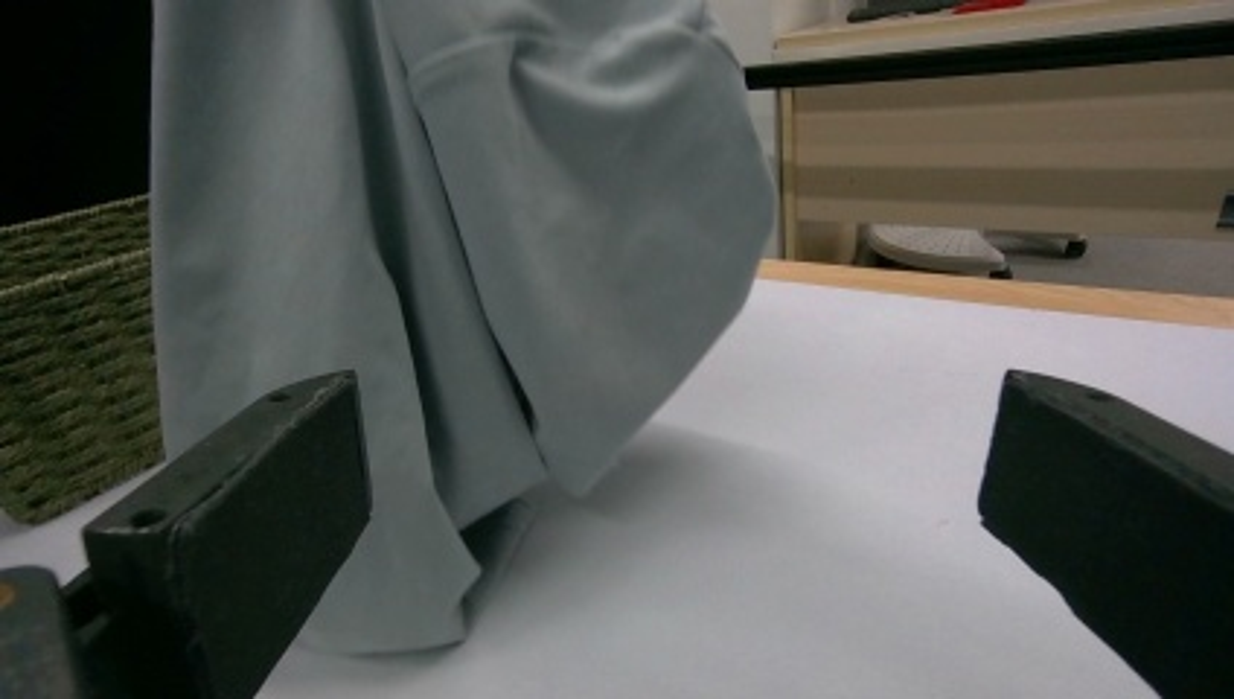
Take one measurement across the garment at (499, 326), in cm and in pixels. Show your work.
Physical span ≈ 19.3 cm
Opposite edges: (155, 326), (723, 326)
Span in the image = 723 - 155 = 568 px
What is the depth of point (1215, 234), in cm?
114.3
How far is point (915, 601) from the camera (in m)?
0.227
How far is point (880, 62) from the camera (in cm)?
105.0
